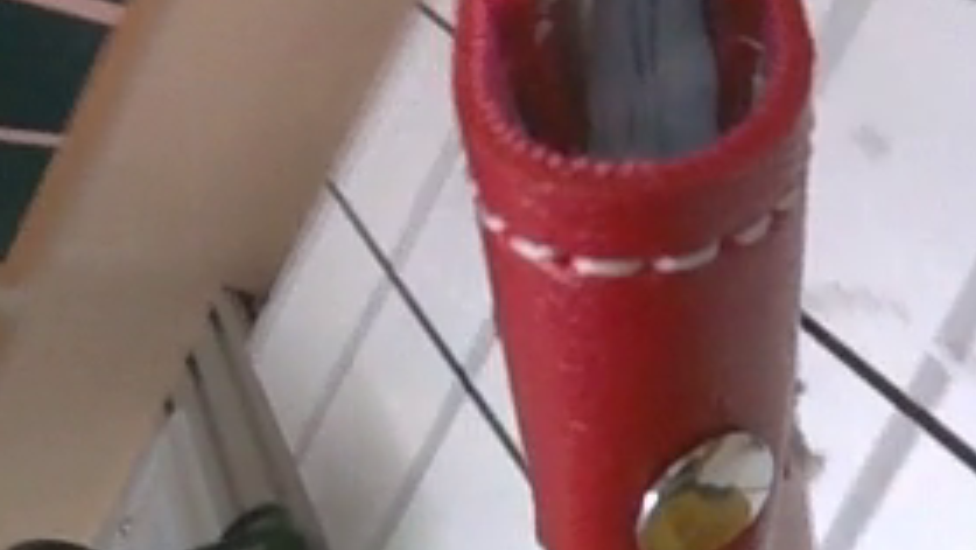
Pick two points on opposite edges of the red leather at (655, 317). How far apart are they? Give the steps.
True size ~ 1.3 cm
Opposite edges: (500, 308), (796, 326)
Apparent size = sqrt((796 - 500)**2 + (326 - 308)**2) = 297 px
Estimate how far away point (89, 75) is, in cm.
69.7
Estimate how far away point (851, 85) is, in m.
0.40
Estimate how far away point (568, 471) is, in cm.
6.0
